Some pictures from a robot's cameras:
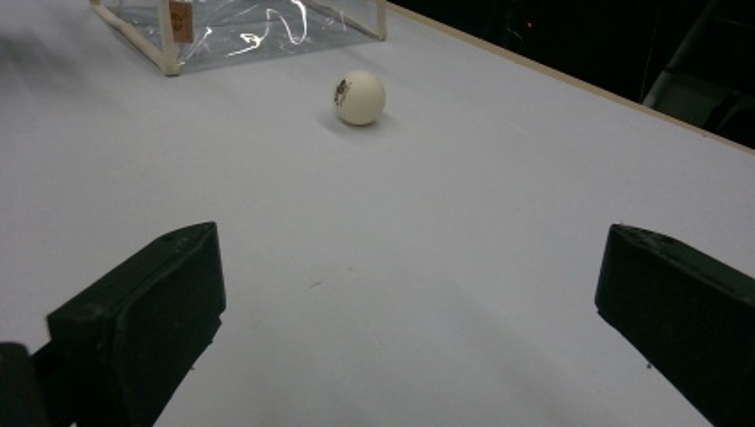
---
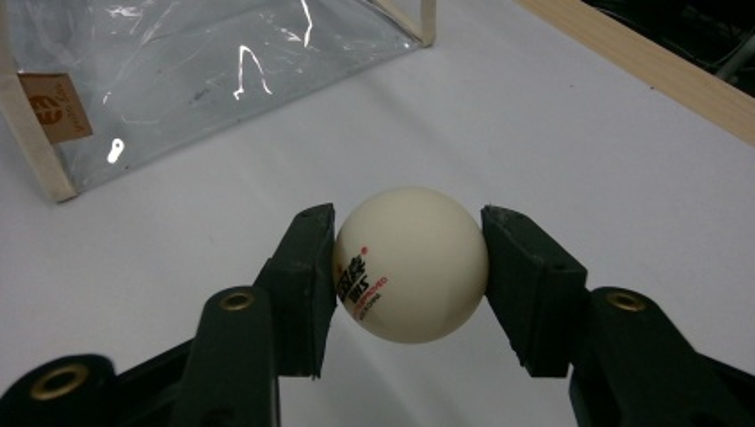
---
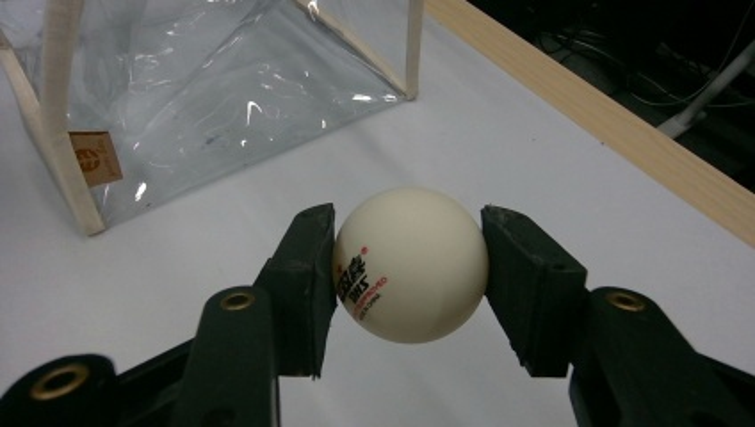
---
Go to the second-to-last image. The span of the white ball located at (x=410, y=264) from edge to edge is 34 millimeters.
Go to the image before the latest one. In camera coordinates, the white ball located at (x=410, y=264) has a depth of 73 millimeters.
